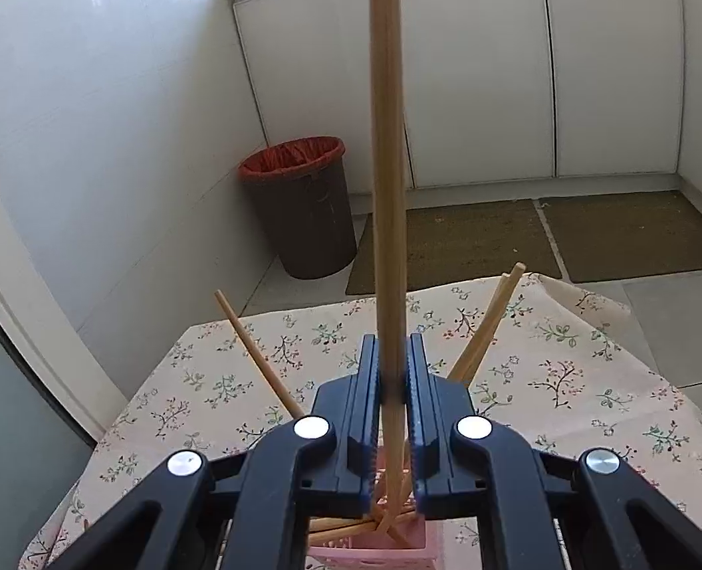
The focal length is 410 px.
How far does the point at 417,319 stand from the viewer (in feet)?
1.421

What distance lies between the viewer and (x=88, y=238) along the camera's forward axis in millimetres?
549

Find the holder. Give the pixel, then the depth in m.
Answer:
[394,557], 0.171 m

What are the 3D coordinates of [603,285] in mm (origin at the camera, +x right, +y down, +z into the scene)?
(541, 11, 764)

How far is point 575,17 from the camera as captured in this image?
2.367ft

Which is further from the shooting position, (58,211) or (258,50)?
(258,50)

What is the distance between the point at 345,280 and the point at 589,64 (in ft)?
2.737

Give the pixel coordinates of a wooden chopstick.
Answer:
(387, 155)

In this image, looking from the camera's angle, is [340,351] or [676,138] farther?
[676,138]

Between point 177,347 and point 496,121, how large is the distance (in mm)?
906

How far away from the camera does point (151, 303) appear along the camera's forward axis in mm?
690

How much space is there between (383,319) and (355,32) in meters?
1.002

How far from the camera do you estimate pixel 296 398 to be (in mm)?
398

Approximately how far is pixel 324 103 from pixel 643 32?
34.72 inches

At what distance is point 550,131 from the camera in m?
0.931

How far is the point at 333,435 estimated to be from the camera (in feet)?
0.248

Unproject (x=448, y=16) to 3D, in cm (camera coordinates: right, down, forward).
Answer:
(22.0, -63.7, 80.6)

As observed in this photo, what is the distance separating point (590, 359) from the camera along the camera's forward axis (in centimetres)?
34.4
